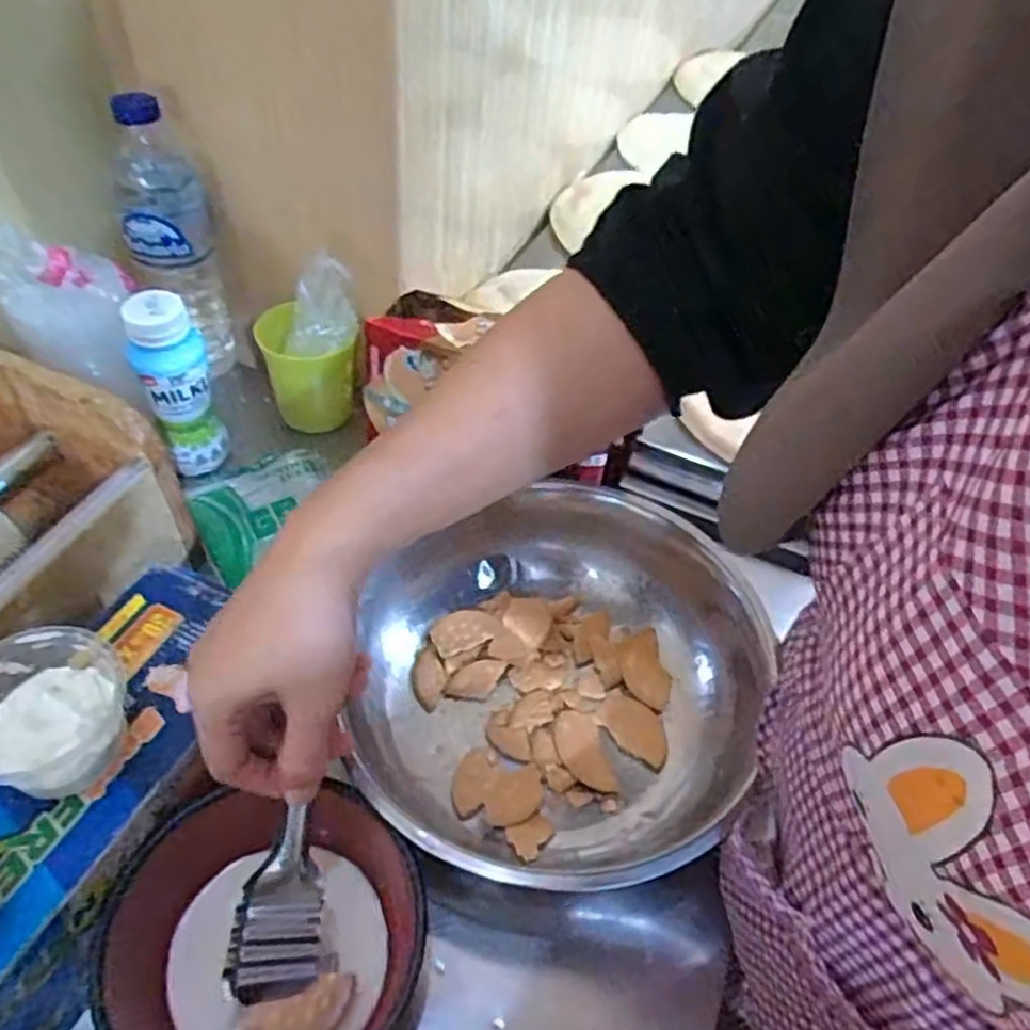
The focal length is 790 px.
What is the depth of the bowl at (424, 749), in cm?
49.5
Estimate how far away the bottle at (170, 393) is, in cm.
58.3
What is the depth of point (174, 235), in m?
0.61
